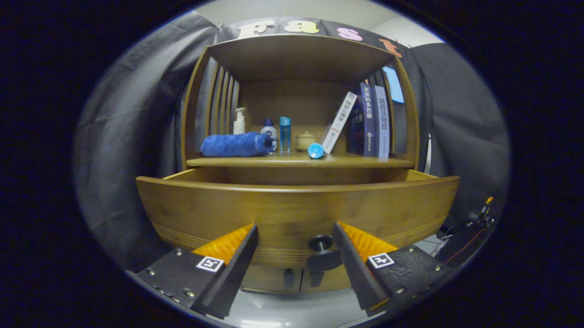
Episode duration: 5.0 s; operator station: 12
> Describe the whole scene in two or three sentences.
A wooden cabinet with an open drawer stands in front of dark fabric, with colorful letters along its top. Its shelf holds a rolled blue towel, several bottles, a small jar and some books. Two gripper fingers with orange parts and square markers reach in from the bottom of the view.
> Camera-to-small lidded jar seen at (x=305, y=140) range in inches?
20.0 in
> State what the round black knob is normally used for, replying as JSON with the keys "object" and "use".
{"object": "round black knob", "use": "gripping to pull a drawer open or push it closed"}
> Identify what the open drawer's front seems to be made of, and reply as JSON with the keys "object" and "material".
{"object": "drawer front", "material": "wood"}
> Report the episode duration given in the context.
The episode duration is 5.0 s.
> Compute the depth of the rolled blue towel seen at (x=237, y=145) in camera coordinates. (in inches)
12.3 in
